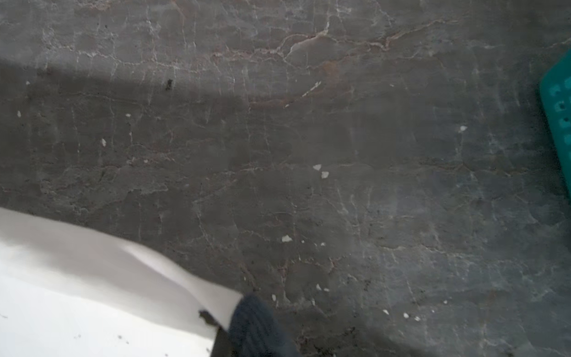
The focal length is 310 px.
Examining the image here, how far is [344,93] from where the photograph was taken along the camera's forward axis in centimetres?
23.8

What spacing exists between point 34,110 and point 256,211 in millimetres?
185

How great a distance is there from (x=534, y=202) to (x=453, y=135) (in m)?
0.07

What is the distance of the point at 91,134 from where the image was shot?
0.705ft

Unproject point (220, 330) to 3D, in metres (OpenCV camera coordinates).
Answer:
(-0.020, 0.043, 0.094)

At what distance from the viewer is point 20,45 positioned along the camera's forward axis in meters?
0.22

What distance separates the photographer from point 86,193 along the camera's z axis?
0.688ft

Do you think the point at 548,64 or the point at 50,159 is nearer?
the point at 50,159

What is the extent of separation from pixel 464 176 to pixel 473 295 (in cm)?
7.7

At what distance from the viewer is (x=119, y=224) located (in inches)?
8.26

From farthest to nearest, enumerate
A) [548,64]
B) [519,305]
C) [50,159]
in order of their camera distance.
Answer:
1. [548,64]
2. [519,305]
3. [50,159]

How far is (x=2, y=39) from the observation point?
0.708 ft

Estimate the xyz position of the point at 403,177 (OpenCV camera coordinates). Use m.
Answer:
(0.083, -0.001, 0.234)

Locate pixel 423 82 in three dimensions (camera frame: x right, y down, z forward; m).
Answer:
(0.102, -0.069, 0.245)

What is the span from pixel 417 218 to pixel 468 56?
12.4 cm

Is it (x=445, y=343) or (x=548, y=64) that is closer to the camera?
(x=445, y=343)

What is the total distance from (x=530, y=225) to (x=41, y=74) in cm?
37.6

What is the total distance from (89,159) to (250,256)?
13.6cm

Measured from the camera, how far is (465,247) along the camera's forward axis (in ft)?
0.76

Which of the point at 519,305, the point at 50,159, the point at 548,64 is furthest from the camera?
the point at 548,64

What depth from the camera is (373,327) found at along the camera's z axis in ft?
0.72

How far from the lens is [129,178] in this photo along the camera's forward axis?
21.4 cm
